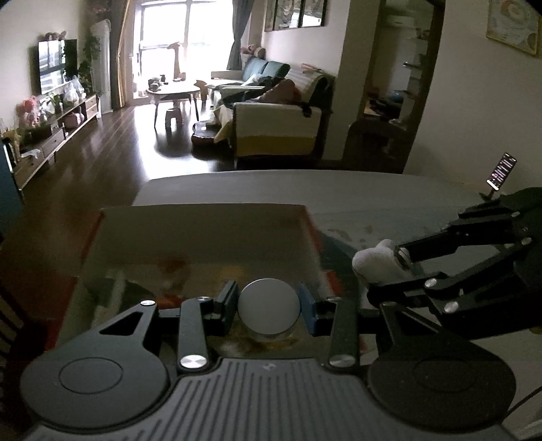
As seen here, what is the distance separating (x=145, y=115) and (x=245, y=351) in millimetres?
4117

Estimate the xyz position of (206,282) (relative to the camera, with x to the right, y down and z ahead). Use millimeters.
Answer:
(-87, 80, 346)

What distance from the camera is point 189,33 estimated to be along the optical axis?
335.4 centimetres

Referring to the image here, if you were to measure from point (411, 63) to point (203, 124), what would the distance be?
2.678 m

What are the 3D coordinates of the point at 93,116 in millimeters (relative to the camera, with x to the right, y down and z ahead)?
(-2657, -1668, 2913)

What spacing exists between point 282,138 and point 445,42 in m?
1.413

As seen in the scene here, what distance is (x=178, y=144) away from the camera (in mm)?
2579

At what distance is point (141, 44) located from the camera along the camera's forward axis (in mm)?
3245

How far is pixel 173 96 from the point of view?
2699 millimetres

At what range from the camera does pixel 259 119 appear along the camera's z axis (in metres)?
1.797

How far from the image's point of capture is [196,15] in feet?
10.356

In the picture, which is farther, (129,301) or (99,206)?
(99,206)

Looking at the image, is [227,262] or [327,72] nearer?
[227,262]

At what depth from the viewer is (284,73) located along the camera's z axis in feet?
8.139

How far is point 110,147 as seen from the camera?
2.420 metres

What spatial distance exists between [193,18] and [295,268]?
15.792 ft

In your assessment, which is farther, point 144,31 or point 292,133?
point 144,31

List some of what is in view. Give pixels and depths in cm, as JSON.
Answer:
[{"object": "open red box", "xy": [203, 231], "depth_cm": 33.7}]
